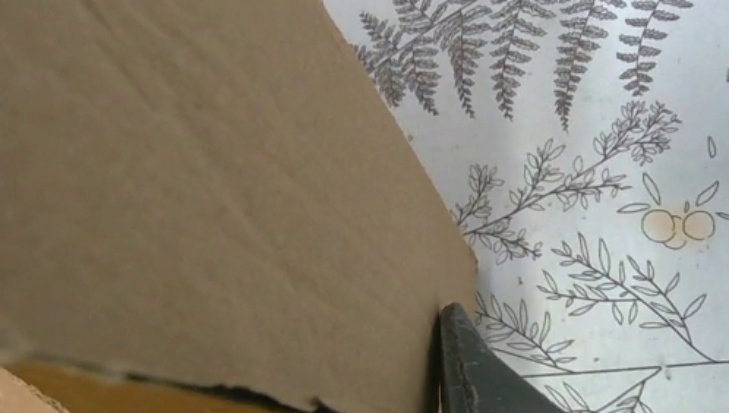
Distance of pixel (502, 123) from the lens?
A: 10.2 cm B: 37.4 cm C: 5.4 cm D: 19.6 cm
D
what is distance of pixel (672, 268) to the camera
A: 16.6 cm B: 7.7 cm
A
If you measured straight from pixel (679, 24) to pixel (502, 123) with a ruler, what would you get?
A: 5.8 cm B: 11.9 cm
A
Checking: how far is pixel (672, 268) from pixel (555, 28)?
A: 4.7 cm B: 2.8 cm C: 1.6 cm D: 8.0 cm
D
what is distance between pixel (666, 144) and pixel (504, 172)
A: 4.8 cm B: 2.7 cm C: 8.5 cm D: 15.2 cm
A
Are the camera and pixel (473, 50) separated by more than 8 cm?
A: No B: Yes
B
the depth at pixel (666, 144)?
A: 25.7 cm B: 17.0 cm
B
